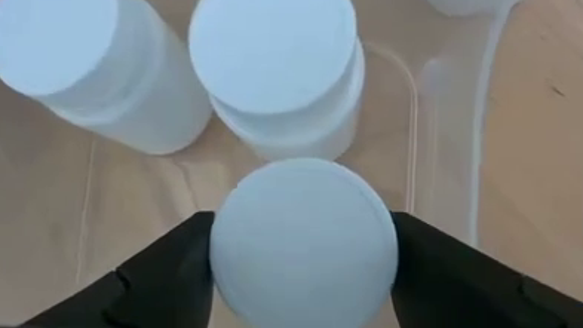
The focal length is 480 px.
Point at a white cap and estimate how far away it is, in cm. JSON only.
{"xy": [226, 257], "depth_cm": 9.5}
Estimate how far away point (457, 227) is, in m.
0.15
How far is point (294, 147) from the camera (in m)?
0.12
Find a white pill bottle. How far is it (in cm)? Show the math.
Pixel: (304, 244)
Edges: (237, 184), (371, 318)
Apparent size = sqrt((371 - 237)^2 + (318 - 184)^2) = 190 px
Physical size: about 3.6 cm
Distance = focal length * physical size / apparent size = 480 * 3.6 / 190 = 9.1 cm
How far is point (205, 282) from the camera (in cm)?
9.1
